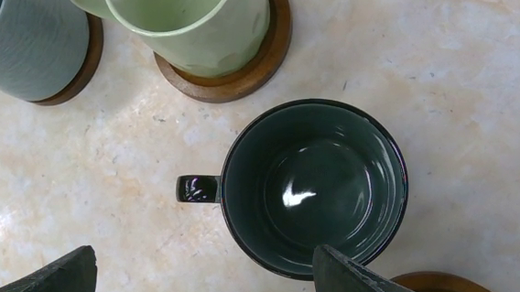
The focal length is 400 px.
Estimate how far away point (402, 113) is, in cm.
27.0
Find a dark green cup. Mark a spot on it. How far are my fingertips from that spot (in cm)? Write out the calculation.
Where the fingertips would meet: at (204, 255), depth: about 14.9 cm
Dark green cup: at (313, 187), depth: about 27.4 cm
Forward = object depth - fingertip depth = 27.4 - 14.9 = 12.5 cm
Right of the fingertips: about 7.2 cm
Down from the fingertips: about -3.0 cm
Total distance = sqrt(forward^2 + right^2 + down^2) = sqrt(12.5^2 + 7.2^2 + (-3.0)^2) = 14.7 cm
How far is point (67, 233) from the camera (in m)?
0.351
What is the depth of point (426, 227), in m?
0.265
